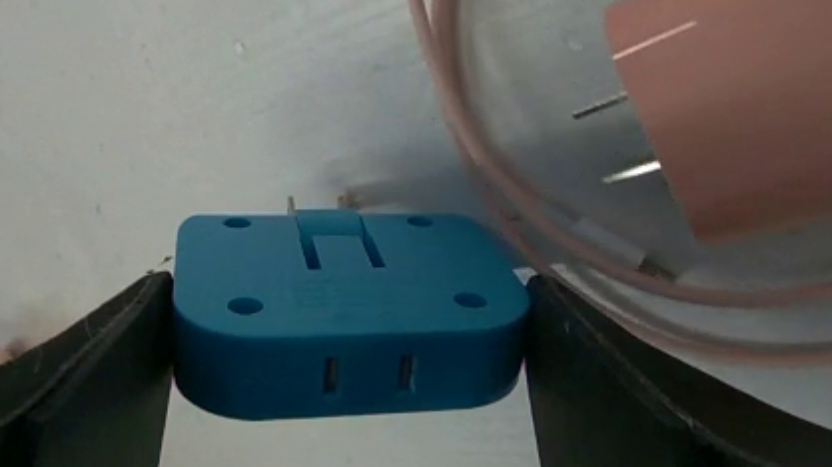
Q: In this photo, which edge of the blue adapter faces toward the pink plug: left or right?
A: Right.
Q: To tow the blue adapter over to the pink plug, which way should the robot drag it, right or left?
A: Right.
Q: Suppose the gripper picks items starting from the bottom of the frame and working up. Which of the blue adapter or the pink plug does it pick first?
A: The blue adapter.
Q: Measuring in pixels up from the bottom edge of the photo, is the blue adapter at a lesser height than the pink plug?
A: Yes.
